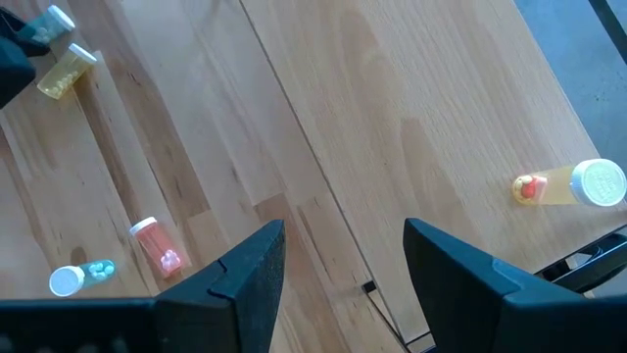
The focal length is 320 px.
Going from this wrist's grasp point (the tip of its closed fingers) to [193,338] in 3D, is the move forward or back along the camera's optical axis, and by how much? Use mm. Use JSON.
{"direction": "back", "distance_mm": 66}

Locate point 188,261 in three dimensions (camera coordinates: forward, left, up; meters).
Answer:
(0.356, 0.148, -0.094)

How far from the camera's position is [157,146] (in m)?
0.368

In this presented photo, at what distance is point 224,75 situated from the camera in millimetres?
383

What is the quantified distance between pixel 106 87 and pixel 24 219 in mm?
171

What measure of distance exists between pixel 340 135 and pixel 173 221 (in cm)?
23.6

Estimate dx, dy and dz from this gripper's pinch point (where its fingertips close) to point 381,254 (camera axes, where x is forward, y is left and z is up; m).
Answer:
(0.113, -0.032, -0.035)

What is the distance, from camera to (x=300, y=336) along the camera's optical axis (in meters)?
0.355

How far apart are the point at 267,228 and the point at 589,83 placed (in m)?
1.772

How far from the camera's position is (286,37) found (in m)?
0.237

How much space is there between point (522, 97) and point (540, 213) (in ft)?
0.298

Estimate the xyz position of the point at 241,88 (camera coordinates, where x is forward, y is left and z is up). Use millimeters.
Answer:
(383, 95, 107)

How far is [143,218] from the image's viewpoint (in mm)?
357

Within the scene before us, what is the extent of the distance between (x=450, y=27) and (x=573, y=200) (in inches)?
6.11

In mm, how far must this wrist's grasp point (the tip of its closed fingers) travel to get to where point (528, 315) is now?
62

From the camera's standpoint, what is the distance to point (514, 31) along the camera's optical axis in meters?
0.255

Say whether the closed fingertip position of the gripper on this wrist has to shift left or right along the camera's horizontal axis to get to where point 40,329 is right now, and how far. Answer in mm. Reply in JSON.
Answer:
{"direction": "left", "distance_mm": 41}

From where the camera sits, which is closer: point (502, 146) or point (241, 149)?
point (502, 146)

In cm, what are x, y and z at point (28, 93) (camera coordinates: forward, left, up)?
(36.4, 33.8, 9.7)

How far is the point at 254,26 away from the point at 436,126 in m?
0.156

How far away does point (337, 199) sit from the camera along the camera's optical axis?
8.85 inches

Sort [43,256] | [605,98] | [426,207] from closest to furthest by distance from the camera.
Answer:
[426,207], [43,256], [605,98]

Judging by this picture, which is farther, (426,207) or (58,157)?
(58,157)

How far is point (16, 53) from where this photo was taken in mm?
283

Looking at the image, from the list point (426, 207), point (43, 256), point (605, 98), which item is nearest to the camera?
point (426, 207)

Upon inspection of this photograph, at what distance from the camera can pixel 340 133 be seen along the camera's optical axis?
231 mm
